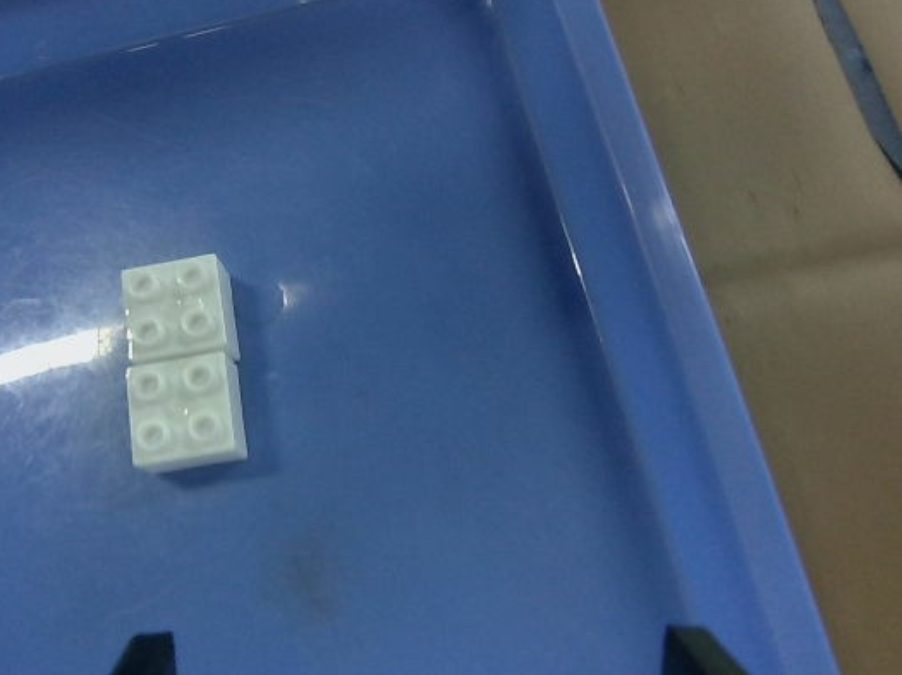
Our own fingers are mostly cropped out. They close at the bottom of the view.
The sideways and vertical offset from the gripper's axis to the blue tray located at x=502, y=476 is three centimetres to the right and one centimetre up.
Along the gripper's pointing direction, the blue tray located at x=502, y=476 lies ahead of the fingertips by nine centimetres.
